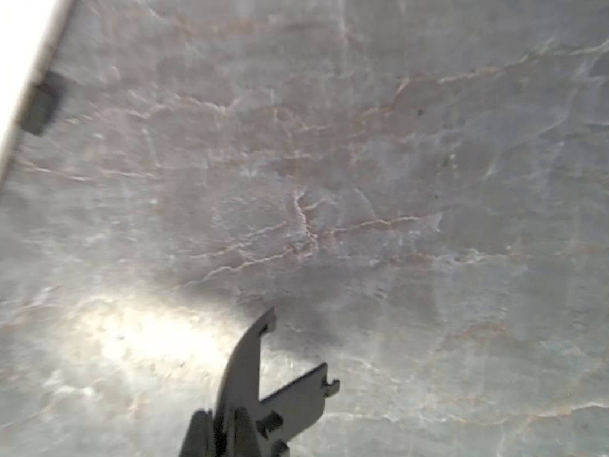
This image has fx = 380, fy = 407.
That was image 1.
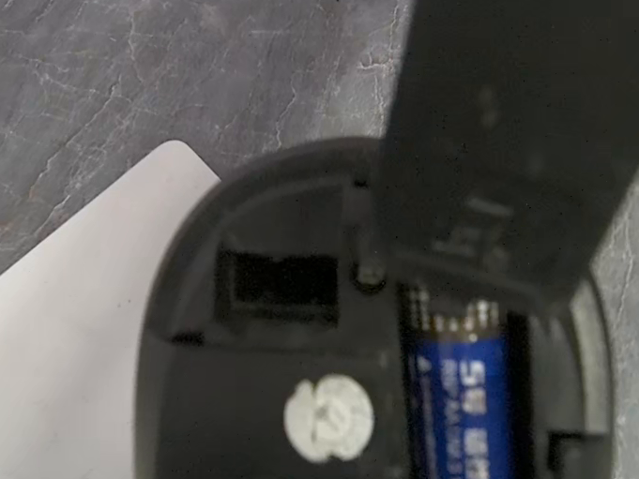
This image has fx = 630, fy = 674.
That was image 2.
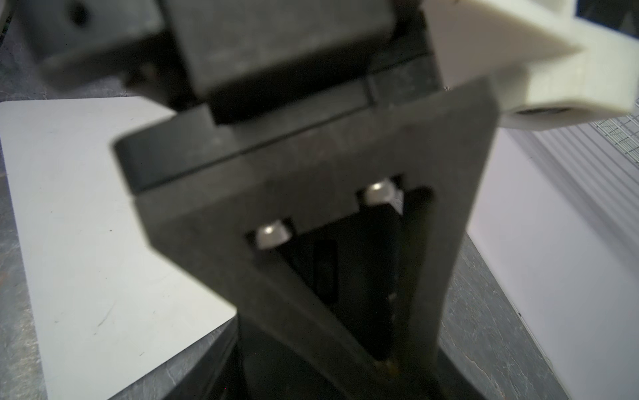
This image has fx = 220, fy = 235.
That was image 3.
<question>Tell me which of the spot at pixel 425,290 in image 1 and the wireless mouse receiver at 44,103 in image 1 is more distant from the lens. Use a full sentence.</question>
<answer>Of the spot at pixel 425,290 in image 1 and the wireless mouse receiver at 44,103 in image 1, the one with the larger depth is the spot at pixel 425,290 in image 1.</answer>
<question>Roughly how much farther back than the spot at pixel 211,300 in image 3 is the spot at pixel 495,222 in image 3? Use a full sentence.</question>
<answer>The spot at pixel 495,222 in image 3 is farther from the camera than the spot at pixel 211,300 in image 3 by 23.3 centimeters.</answer>
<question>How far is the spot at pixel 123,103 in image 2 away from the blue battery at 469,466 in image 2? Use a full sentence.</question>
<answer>The spot at pixel 123,103 in image 2 and the blue battery at 469,466 in image 2 sit about 30.6 centimeters from each other.</answer>
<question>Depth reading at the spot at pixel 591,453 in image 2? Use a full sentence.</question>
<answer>The picture puts the spot at pixel 591,453 in image 2 at a depth of 6.8 centimeters.</answer>
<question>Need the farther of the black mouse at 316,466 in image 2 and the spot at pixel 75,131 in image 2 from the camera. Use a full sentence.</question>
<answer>Between the spot at pixel 75,131 in image 2 and the black mouse at 316,466 in image 2, the one that lies farther from the camera is the spot at pixel 75,131 in image 2.</answer>
